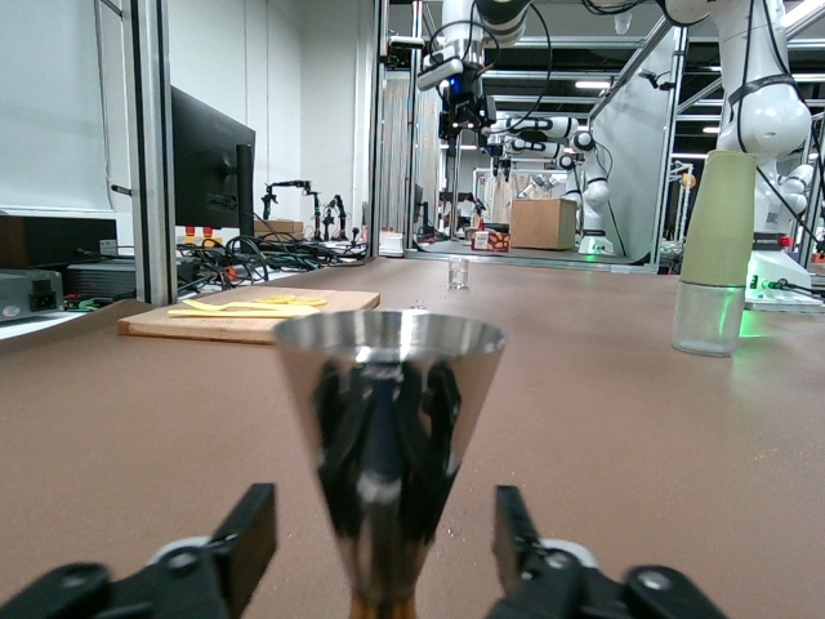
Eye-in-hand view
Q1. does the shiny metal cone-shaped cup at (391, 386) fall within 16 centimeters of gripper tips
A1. Yes.

